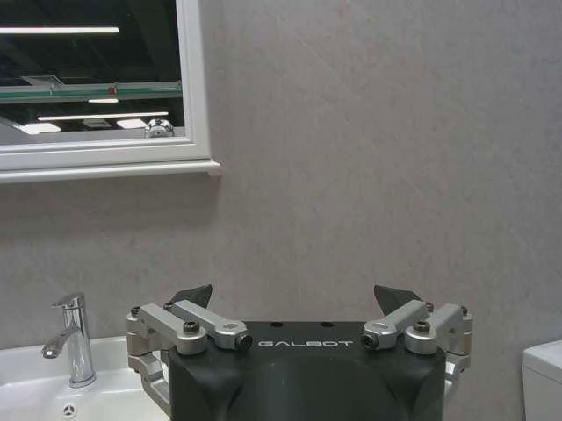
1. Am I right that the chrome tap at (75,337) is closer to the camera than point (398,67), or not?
yes
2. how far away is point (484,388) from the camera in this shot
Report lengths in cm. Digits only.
90.8
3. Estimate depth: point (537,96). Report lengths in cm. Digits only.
92.7
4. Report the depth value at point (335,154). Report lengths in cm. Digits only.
86.1
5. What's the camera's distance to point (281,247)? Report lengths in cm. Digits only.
84.4
